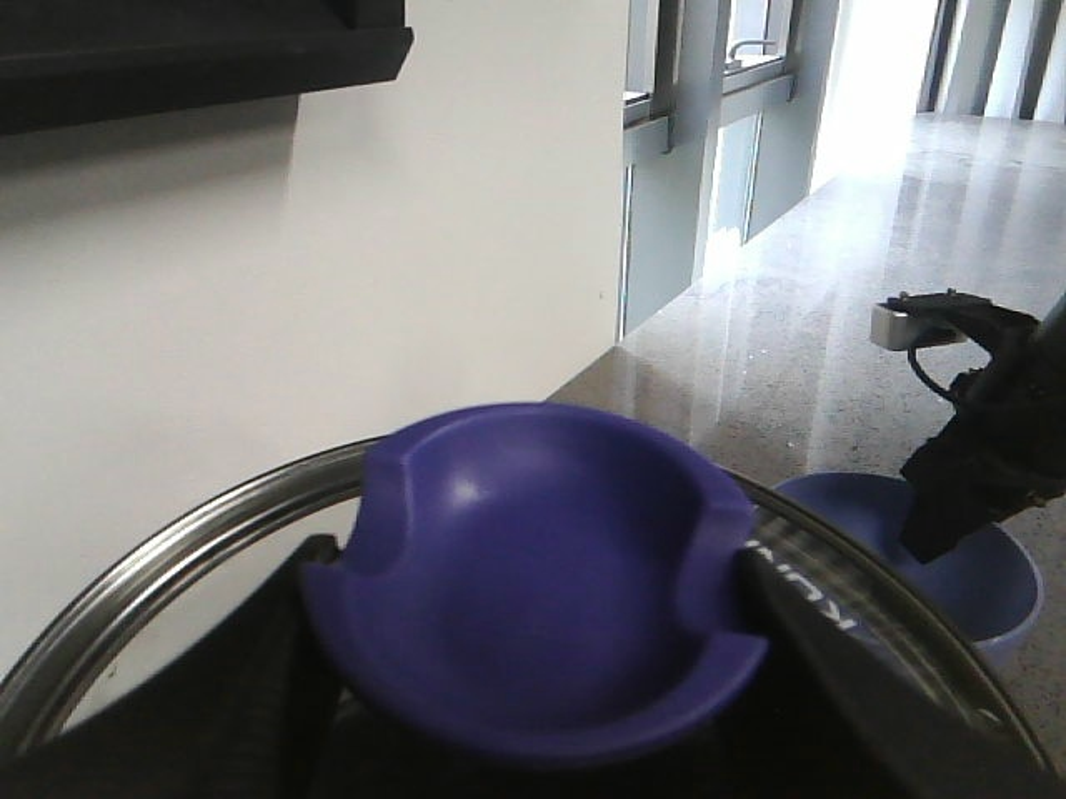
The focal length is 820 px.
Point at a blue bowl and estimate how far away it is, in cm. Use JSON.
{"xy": [527, 598], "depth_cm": 11.2}
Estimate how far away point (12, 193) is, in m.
0.32
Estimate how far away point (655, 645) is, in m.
0.11
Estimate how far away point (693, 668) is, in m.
0.10
